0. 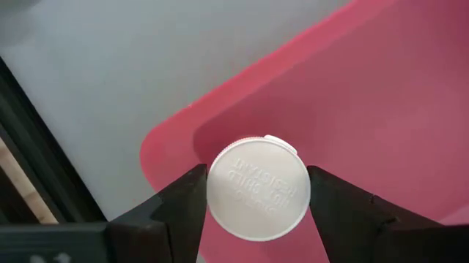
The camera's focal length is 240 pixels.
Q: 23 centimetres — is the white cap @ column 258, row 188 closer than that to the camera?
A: yes
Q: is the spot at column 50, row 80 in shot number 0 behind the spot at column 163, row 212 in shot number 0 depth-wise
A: yes
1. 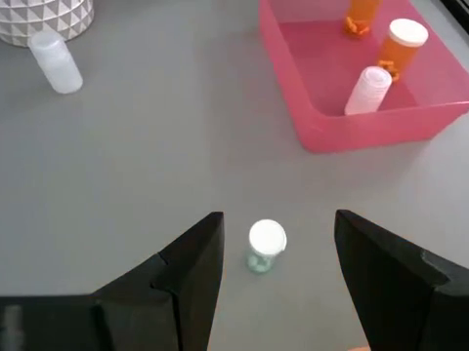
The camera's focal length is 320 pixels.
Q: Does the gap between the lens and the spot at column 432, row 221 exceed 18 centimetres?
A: yes
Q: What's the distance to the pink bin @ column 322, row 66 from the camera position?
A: 40.7 centimetres
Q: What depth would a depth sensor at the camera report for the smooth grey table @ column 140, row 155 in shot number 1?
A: 32.8 centimetres
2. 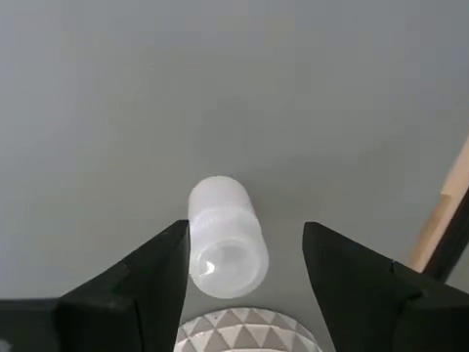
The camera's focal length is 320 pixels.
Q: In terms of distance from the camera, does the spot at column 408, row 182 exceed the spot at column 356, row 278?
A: yes
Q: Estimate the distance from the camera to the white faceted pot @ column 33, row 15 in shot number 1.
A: 37.5 centimetres
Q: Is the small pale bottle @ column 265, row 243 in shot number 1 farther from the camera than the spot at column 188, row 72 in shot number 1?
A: no
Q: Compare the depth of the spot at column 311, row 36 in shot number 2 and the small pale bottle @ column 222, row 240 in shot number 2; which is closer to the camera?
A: the small pale bottle @ column 222, row 240 in shot number 2
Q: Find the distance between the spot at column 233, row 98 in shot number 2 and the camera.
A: 15.9 centimetres
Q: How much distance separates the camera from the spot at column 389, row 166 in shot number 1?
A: 32.7 centimetres
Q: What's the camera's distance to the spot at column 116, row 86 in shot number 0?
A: 18.8 centimetres
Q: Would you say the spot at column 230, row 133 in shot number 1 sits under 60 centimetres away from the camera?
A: yes
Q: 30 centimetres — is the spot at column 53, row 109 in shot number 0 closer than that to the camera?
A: yes
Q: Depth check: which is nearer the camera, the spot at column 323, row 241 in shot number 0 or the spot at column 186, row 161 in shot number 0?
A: the spot at column 323, row 241 in shot number 0
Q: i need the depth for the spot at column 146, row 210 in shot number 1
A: 29.6 centimetres
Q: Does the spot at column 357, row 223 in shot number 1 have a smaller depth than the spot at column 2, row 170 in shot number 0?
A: yes
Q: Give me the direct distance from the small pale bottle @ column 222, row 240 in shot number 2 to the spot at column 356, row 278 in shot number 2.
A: 5.7 centimetres
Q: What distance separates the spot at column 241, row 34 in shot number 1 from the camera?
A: 43.9 centimetres
